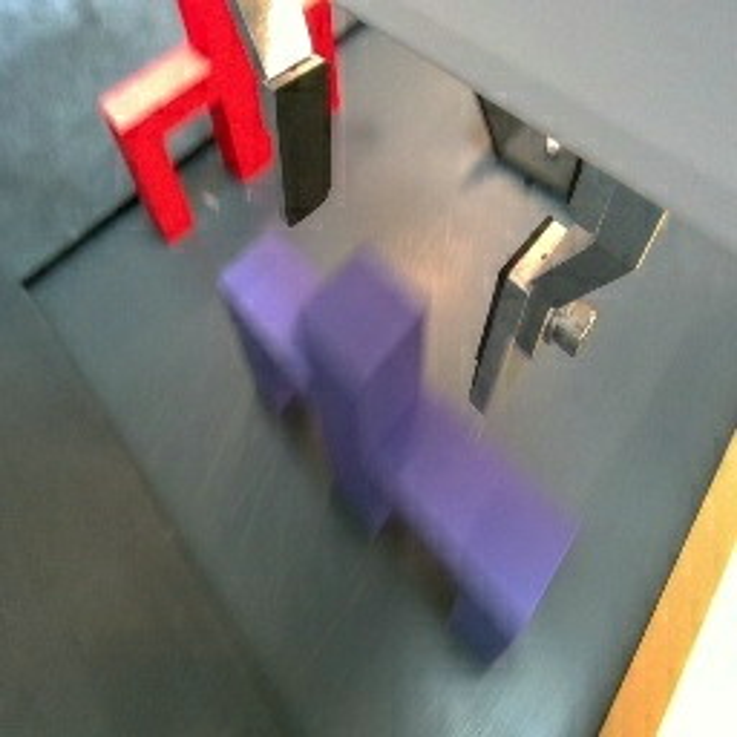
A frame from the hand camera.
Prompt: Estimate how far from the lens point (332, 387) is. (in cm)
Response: approx. 15.0 cm

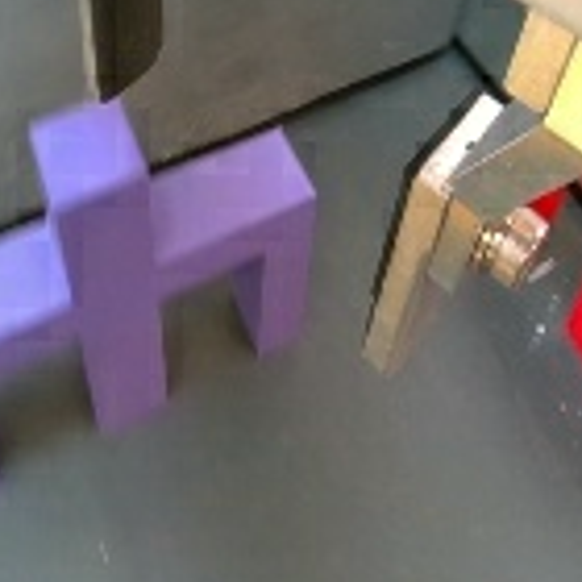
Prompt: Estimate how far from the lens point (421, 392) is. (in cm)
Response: approx. 28.6 cm

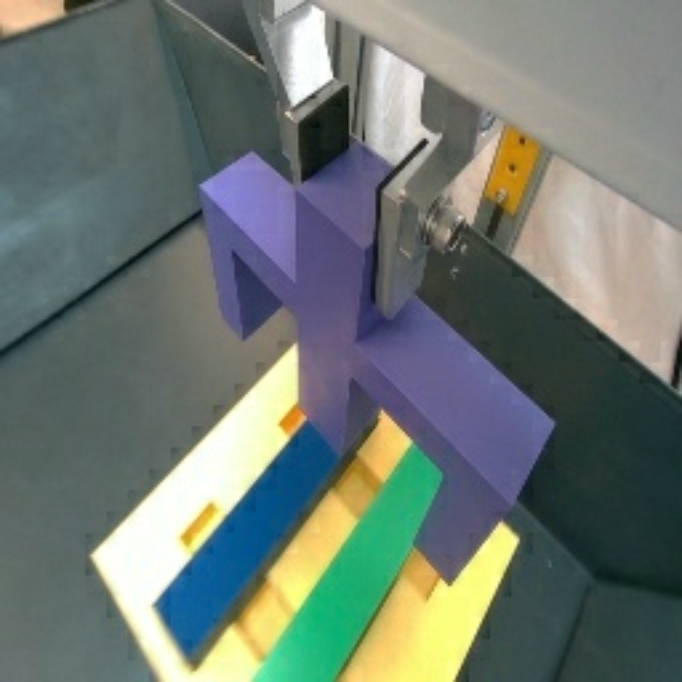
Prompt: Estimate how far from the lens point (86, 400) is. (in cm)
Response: approx. 41.4 cm

